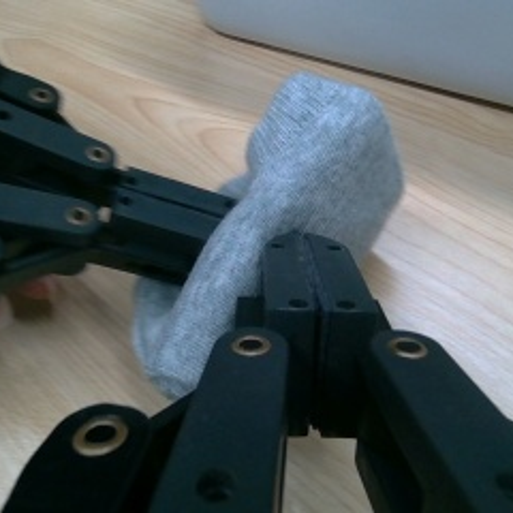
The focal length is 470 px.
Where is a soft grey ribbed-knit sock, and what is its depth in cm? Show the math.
Location: (321, 184)
Edges: (162, 391), (375, 99)
Apparent size = √((375 − 162)² + (391 − 99)²) = 361 px
True size ≈ 7.4 cm
Depth = focal length × true size / apparent size = 470 × 7.4 / 361 = 9.6 cm
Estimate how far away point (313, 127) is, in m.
0.09
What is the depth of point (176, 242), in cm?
10.8
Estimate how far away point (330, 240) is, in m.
0.09
